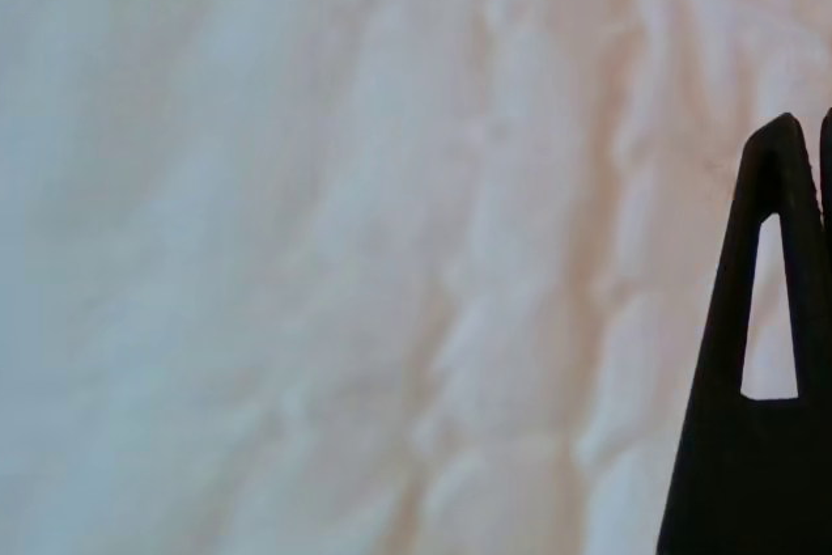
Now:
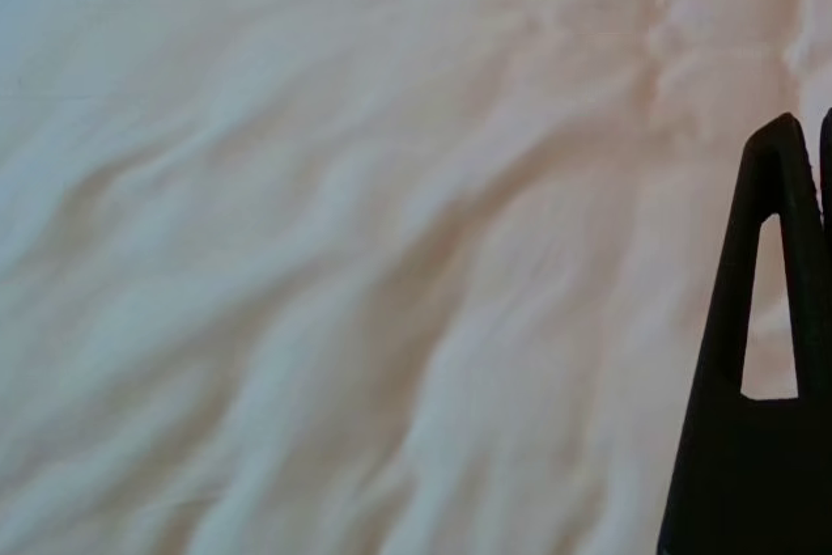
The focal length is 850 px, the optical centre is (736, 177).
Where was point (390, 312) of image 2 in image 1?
out of view
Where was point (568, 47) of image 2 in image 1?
[315, 456]
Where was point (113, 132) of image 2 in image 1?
out of view
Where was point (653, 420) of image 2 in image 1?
out of view
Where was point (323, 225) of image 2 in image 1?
out of view
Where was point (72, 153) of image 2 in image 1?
out of view
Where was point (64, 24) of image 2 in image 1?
out of view
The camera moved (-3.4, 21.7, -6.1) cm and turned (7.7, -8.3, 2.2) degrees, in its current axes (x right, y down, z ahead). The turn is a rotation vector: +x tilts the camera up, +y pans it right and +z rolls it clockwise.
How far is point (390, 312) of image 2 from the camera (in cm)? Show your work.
Same point in image 1: out of view, so can't triangulate
Depth ≈ 31.8 cm
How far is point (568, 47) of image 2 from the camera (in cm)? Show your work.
Same point in image 1: (315, 456)
Lens distortion: small
With the camera's turn undone = (315, 456) rotated by (-7.7, 8.3, -2.2) degrees = (454, 582)
Parallax in y = 582 − 47 = 535 px
Pixels from centre = 582 − 177 = 405 px
Depth = (focal length × move down − pixels from centre × move ahead) / parallax = (850 × 21.7 − 405 × (-6.1)) / 535 = (18445 − (-2470.5)) / 535 = 20915.5 / 535 = 39.1 cm
